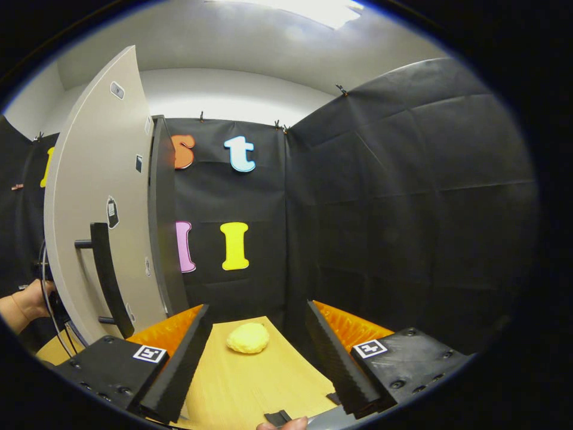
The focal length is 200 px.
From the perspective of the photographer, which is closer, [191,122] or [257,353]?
[257,353]

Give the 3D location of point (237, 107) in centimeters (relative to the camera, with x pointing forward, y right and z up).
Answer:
(112.9, -31.1, 86.3)

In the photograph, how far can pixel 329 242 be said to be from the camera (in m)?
0.83

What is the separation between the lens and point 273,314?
107.1 centimetres

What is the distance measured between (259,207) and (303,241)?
320 millimetres

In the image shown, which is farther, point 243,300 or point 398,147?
point 243,300

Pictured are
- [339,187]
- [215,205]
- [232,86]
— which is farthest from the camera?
[232,86]

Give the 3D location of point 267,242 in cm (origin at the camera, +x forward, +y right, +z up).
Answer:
(107.2, -10.8, -17.4)

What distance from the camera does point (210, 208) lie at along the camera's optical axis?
924 millimetres

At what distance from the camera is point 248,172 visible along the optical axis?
1040mm

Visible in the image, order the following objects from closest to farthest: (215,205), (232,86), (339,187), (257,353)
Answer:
(257,353) < (339,187) < (215,205) < (232,86)

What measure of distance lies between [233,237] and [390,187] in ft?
2.58

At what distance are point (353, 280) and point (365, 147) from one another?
576 millimetres

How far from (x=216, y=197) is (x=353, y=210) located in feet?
2.19

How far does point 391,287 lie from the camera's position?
0.54 meters

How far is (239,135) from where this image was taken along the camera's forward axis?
3.398 ft

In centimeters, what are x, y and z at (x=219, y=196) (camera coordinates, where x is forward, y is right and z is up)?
(95.1, -34.3, 10.9)

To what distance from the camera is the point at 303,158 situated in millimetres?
1001

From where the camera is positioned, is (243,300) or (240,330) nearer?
(240,330)

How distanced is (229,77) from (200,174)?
1.12 metres

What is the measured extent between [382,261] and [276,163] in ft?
2.83

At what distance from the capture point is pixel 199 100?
3.288ft

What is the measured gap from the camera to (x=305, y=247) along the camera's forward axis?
97.7cm
